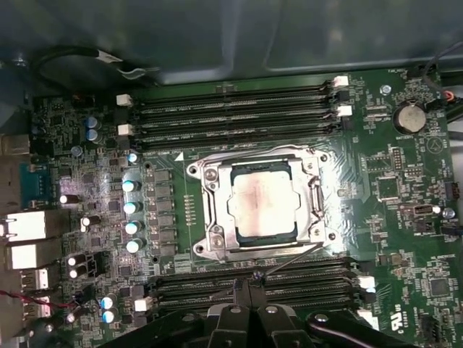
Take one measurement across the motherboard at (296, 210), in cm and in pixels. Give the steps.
Actual size ≈ 28.2 cm
Opposite edges: (69, 216), (456, 207)
Size in pixels = √((456 − 69)² + (216 − 207)²) = 387 px
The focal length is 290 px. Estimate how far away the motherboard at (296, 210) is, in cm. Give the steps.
Depth = focal length × actual size ÷ size in pixels = 290 × 28.2 ÷ 387 = 21.1 cm
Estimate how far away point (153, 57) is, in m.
0.177
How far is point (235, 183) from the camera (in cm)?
20.0
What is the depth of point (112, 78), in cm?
19.3
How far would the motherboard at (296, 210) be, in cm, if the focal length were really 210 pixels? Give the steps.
Depth = focal length × actual size ÷ size in pixels = 210 × 28.2 ÷ 387 = 15.3 cm
